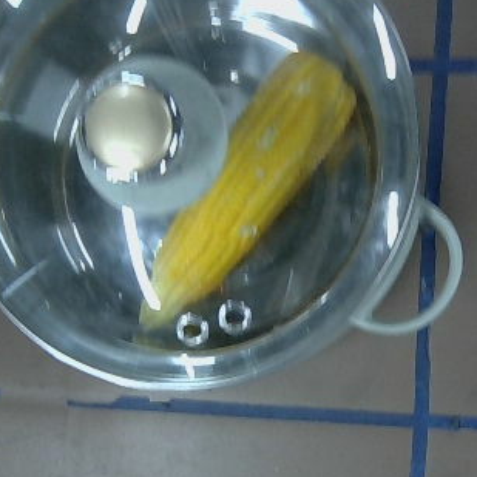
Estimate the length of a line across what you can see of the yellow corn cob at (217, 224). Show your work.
True span ≈ 18.0 cm
Opposite edges: (144, 325), (333, 67)
Span in pixels = √((333 - 144)² + (325 - 67)²) = 320 px
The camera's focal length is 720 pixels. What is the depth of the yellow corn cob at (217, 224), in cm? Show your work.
Distance from the camera = focal length · true span / span in pixels = 720 · 18.0 / 320 = 40.5 cm
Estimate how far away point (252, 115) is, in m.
0.39
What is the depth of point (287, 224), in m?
0.44
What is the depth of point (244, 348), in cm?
37.6
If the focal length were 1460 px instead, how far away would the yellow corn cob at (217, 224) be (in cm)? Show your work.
Distance from the camera = focal length · true span / span in pixels = 1460 · 18.0 / 320 = 82.1 cm
